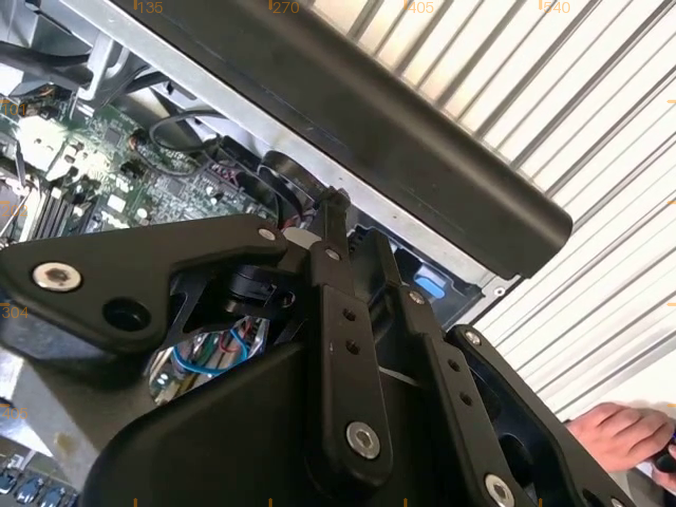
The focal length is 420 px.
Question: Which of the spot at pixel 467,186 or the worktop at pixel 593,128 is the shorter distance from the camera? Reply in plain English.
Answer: From the camera's viewpoint, the closer of the spot at pixel 467,186 and the worktop at pixel 593,128 is the spot at pixel 467,186.

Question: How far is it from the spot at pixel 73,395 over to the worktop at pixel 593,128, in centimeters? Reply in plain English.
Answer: The distance from the spot at pixel 73,395 to the worktop at pixel 593,128 is 35.0 centimeters.

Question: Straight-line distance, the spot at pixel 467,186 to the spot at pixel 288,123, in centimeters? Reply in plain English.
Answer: The segment joining the spot at pixel 467,186 and the spot at pixel 288,123 has a length of 7.6 centimeters.

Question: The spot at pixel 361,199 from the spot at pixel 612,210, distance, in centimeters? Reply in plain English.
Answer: Going straight from the spot at pixel 361,199 to the spot at pixel 612,210 covers 26.2 centimeters.

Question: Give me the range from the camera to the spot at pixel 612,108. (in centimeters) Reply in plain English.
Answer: From the look of it, the spot at pixel 612,108 is 29.6 centimeters from the camera.

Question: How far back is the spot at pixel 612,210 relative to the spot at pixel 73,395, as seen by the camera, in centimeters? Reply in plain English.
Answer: From the camera, the spot at pixel 612,210 is more distant than the spot at pixel 73,395 by 26.8 centimeters.

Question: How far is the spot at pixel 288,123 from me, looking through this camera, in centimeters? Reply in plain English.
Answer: The distance between the lens and the spot at pixel 288,123 is 16.4 centimeters.

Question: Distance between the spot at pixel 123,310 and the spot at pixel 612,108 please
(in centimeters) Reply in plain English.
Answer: As the crow flies, the spot at pixel 123,310 to the spot at pixel 612,108 is 34.3 centimeters.

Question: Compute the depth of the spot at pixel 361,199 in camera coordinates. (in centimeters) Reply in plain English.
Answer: Measured from the camera, the spot at pixel 361,199 is 17.7 centimeters away.

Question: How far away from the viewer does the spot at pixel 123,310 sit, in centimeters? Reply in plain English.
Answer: The photo places the spot at pixel 123,310 at a depth of 7.1 centimeters.

